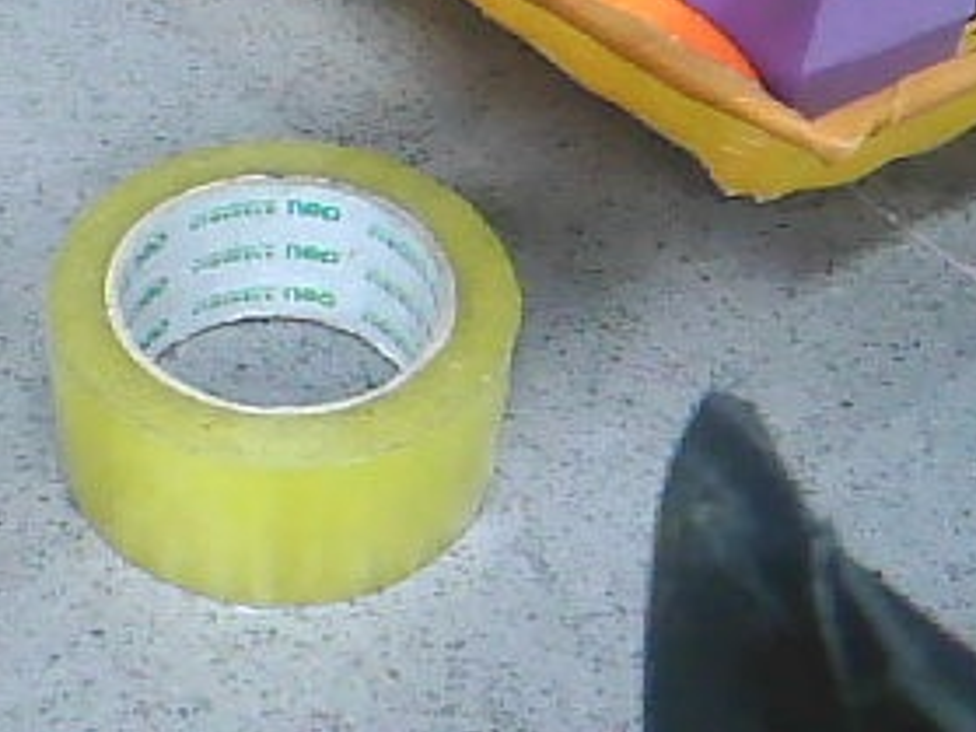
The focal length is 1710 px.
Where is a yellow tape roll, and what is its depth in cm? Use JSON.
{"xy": [239, 499], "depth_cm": 36.7}
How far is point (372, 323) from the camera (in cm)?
44.9
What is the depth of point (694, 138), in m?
0.463
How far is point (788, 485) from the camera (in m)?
0.098
